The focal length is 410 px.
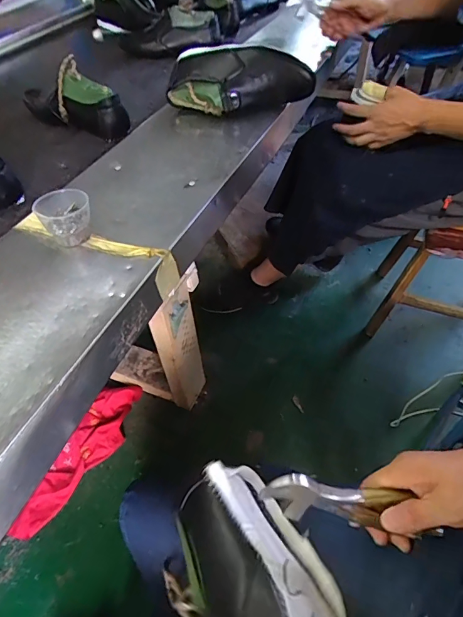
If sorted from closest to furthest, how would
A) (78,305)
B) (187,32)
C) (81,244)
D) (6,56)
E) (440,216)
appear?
1. (78,305)
2. (81,244)
3. (440,216)
4. (187,32)
5. (6,56)

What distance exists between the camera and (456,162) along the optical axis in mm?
783

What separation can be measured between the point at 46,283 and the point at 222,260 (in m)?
1.098

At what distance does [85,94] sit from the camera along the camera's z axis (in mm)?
738

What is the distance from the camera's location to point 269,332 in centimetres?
126.4

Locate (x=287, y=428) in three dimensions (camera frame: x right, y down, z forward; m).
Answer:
(0.146, 0.316, 1.066)

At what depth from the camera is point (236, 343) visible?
48.97 inches

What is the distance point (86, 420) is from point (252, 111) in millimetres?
841

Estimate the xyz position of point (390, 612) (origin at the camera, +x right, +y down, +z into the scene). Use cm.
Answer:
(14.2, 27.2, 36.3)

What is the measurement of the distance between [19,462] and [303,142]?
0.858 meters

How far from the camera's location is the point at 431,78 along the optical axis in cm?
191.2

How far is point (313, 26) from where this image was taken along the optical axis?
3.005 ft

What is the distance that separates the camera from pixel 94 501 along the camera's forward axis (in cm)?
98.5

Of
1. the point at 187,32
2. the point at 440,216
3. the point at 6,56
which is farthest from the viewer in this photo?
the point at 6,56

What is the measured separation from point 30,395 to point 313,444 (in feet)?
2.708

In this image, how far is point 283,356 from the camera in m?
1.220

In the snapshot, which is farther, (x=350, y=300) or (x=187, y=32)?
(x=350, y=300)

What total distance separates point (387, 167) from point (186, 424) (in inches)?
30.61

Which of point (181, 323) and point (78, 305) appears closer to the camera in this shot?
point (78, 305)

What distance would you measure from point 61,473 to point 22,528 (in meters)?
0.137

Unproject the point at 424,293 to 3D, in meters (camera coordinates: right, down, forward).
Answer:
(0.676, -0.054, 1.421)

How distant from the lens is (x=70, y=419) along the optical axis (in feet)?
1.263

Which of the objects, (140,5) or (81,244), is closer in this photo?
(81,244)
